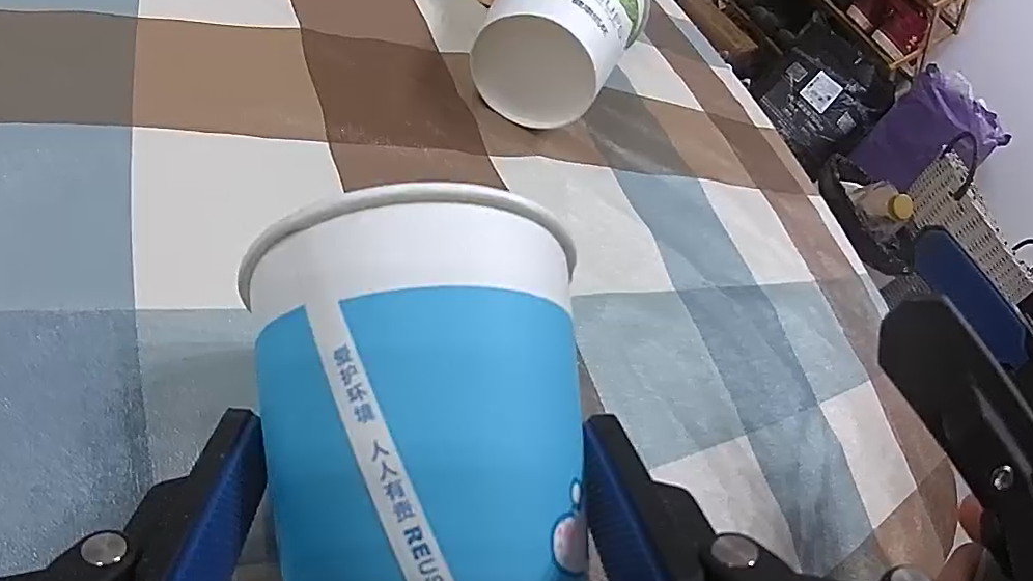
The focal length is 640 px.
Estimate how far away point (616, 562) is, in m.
0.089
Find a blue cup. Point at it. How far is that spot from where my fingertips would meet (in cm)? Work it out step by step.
Where the fingertips would meet: pixel (421, 425), depth ≈ 13.1 cm
Blue cup: pixel (413, 350), depth ≈ 9.7 cm
Ahead = object depth - fingertip depth = 9.7 - 13.1 = -3.4 cm
Right of the fingertips ≈ -0.1 cm
Down from the fingertips ≈ -2.1 cm
Total distance = sqrt(ahead^2 + right^2 + down^2) = sqrt((-3.4)^2 + (-0.1)^2 + (-2.1)^2) = 4.0 cm
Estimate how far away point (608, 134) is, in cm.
29.6
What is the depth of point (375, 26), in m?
0.269
